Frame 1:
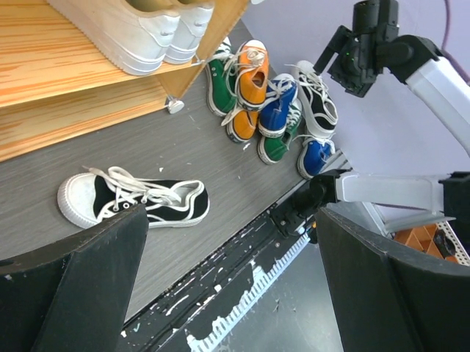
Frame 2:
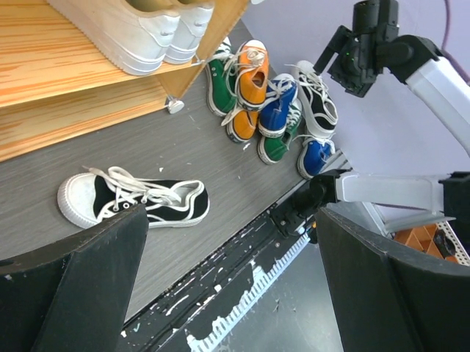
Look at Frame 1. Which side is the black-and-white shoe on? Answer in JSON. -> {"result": "left"}
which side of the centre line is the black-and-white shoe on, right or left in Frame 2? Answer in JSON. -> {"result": "left"}
